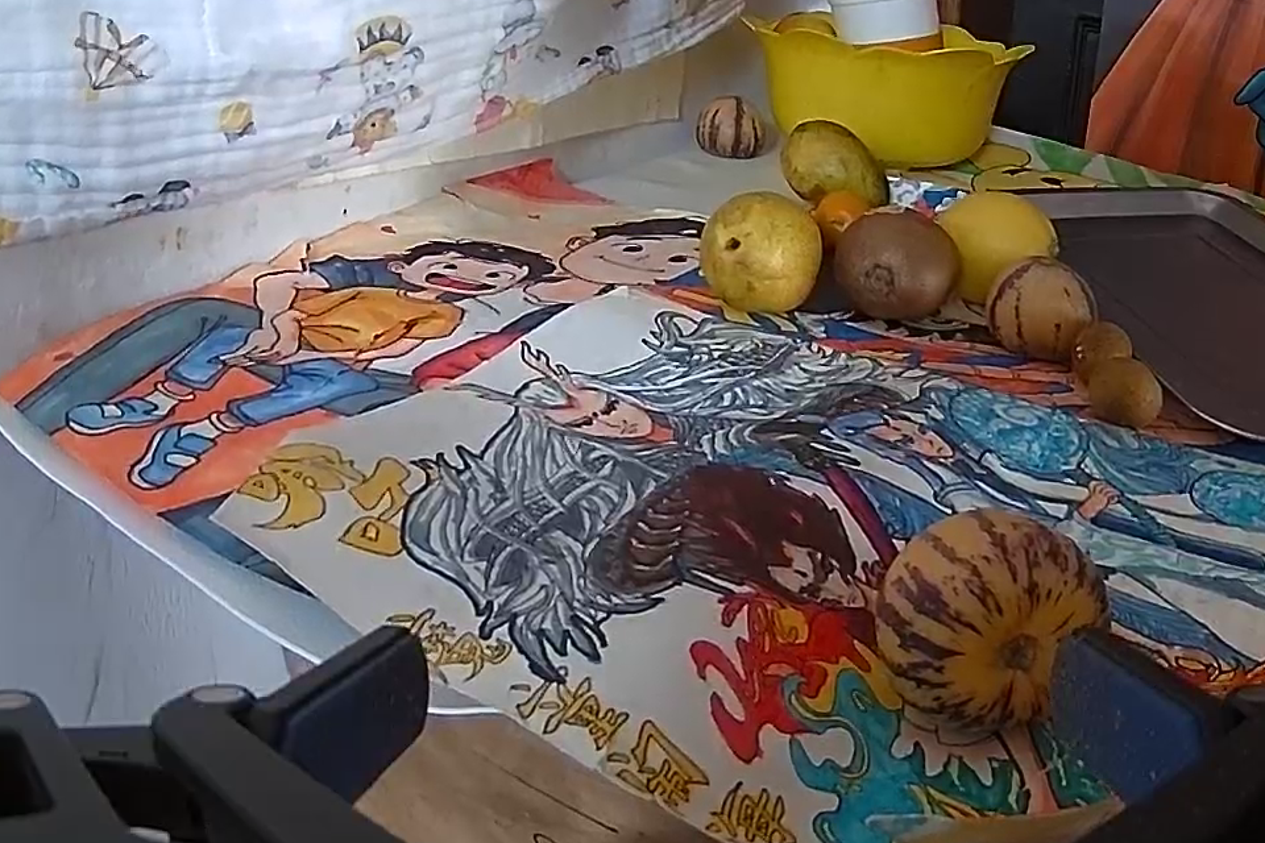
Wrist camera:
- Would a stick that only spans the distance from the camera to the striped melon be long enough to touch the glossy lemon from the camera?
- no
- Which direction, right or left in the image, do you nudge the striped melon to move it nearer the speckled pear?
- left
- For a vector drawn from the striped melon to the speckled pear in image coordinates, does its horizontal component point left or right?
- left
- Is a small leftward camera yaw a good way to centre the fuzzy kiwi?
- no
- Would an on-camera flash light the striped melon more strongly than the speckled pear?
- yes
